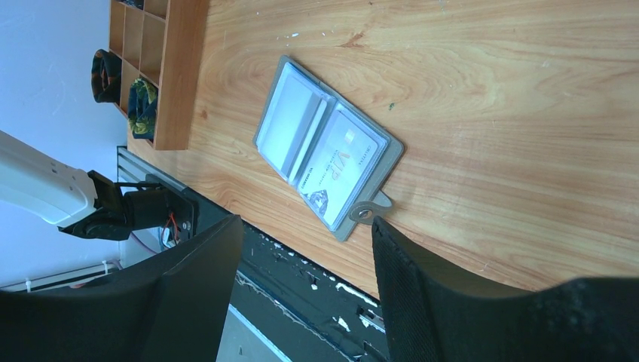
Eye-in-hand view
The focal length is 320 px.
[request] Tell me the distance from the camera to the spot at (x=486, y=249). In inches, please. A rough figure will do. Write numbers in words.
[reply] Eight inches
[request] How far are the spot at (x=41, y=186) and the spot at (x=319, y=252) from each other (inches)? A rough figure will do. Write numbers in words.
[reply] Thirteen inches
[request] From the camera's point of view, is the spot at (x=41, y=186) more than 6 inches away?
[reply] Yes
